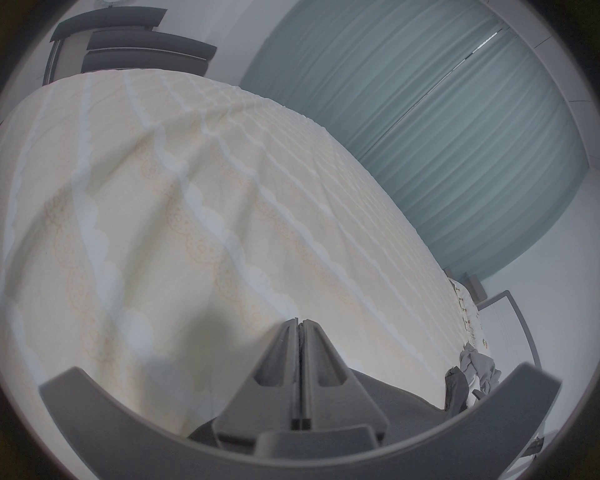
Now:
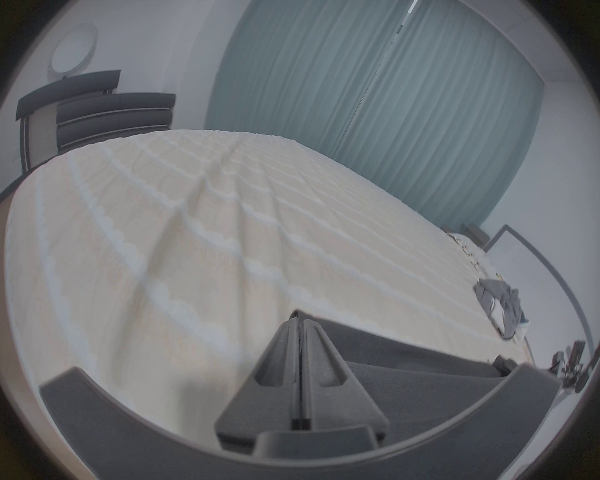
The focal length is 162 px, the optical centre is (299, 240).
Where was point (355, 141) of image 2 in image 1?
[388, 151]
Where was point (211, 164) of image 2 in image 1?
[189, 116]
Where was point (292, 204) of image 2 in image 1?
[281, 206]
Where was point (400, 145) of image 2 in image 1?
[433, 171]
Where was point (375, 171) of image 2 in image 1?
[398, 189]
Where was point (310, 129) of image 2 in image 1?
[346, 123]
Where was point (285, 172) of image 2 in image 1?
[295, 155]
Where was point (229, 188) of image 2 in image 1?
[187, 155]
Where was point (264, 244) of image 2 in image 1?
[181, 285]
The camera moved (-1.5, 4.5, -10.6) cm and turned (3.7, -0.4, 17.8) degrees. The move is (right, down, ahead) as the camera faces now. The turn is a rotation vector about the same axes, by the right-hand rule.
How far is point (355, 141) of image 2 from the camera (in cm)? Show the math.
In image 1: (388, 151)
Lens distortion: too large to triangulate
Estimated depth ≈ 125.8 cm
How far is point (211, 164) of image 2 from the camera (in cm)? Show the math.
In image 1: (189, 116)
Lens distortion: too large to triangulate
Estimated depth ≈ 26.6 cm
